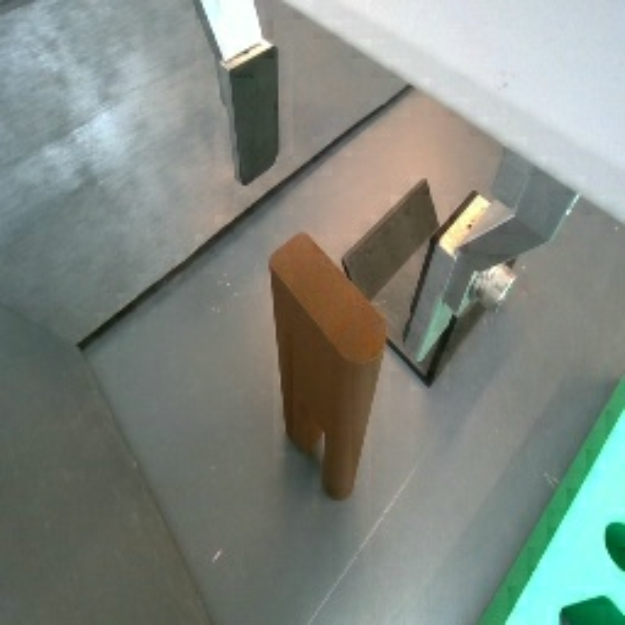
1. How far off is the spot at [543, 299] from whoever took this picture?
Roughly 36.0 cm from the viewpoint.
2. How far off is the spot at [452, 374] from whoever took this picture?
Roughly 32.5 cm from the viewpoint.
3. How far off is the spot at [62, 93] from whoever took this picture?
Roughly 32.4 cm from the viewpoint.
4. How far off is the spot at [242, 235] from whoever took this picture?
Roughly 39.9 cm from the viewpoint.
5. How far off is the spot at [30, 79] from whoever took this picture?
Roughly 31.4 cm from the viewpoint.
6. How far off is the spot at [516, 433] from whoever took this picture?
Roughly 30.2 cm from the viewpoint.
